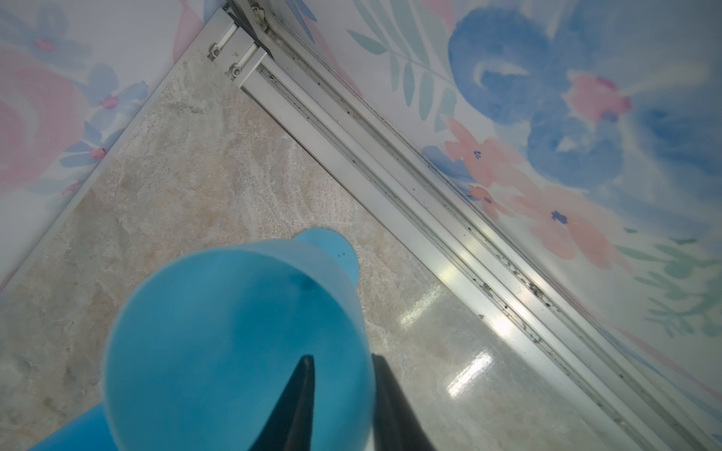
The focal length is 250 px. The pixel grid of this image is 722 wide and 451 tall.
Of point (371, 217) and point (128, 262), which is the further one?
point (128, 262)

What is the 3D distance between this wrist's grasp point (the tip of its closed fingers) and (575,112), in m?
0.140

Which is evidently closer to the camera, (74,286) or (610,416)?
(610,416)

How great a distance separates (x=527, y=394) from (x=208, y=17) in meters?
0.467

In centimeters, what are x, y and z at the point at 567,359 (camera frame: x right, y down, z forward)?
(21.8, 12.1, 24.3)

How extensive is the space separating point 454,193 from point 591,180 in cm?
14.6

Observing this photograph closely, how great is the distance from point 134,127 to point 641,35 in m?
0.364

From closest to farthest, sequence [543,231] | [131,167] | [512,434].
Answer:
1. [543,231]
2. [512,434]
3. [131,167]

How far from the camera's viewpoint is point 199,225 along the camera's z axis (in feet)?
0.827

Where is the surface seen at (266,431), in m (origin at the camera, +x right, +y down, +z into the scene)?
(-0.018, 0.047, 0.062)

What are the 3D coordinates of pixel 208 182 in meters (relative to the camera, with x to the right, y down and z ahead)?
(-0.131, -0.040, 0.250)

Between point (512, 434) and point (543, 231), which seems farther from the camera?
point (512, 434)

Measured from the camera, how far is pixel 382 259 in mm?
238

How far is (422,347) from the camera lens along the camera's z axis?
0.237 metres

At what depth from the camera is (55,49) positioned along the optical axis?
19.4 centimetres

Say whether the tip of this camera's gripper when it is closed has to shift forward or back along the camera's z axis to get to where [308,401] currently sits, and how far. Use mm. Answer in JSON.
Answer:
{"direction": "back", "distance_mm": 20}

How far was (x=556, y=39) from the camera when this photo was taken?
93 mm

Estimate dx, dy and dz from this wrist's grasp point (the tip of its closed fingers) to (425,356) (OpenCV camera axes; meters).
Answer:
(0.080, 0.065, 0.142)

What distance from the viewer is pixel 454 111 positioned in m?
0.173

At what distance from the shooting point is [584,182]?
0.133 m

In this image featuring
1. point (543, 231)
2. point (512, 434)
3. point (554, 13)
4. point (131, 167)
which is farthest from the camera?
point (131, 167)

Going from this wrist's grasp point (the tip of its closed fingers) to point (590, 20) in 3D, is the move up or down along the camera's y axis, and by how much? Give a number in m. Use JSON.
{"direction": "up", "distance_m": 0.112}

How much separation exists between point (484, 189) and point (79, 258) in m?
0.409

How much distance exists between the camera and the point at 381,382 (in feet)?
0.249

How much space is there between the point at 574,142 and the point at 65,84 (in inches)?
14.34

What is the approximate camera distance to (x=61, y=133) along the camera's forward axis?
0.234m

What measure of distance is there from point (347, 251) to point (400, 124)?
0.135 meters
